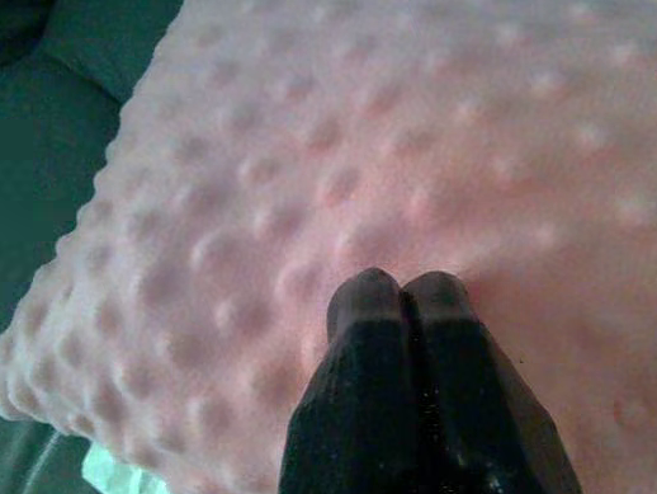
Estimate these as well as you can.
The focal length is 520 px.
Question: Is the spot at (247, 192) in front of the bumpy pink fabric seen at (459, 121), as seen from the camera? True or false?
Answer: false

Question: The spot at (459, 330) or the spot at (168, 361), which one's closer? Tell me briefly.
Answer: The spot at (459, 330) is nearer the lens.

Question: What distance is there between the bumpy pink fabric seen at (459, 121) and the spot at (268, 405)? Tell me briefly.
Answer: 8.2 cm or so.

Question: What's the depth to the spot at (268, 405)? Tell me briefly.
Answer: It's about 12.3 cm away.

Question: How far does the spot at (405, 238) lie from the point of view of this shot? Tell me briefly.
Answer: 12.0 cm or so.

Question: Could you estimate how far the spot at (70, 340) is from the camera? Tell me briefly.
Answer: Estimated at 15.4 cm.

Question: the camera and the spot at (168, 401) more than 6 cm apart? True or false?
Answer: true

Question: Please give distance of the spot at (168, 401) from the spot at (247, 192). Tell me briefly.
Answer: Straight line: 5.9 cm.

